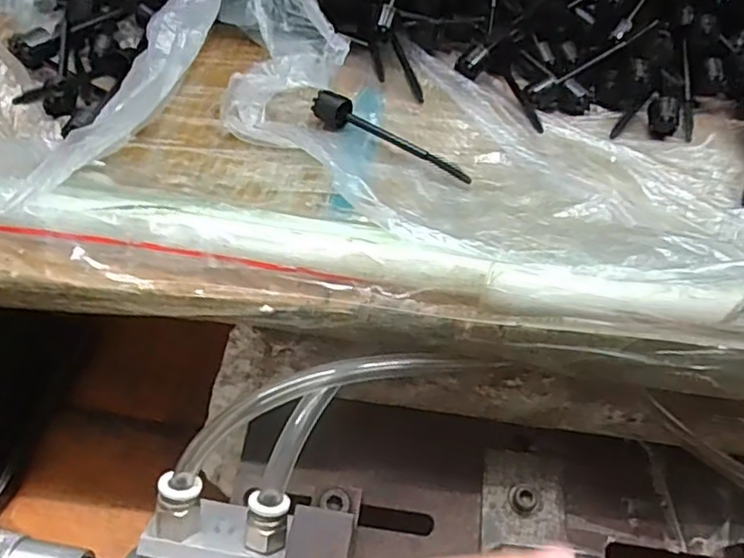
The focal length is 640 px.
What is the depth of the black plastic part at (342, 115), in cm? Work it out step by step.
Endpoints: (313, 112), (467, 174)
Real size: about 7.9 cm
Size in the image = sqrt((467 - 313)^2 + (174 - 112)^2) = 166 px
Distance = focal length * real size / size in the image = 640 * 7.9 / 166 = 30.5 cm
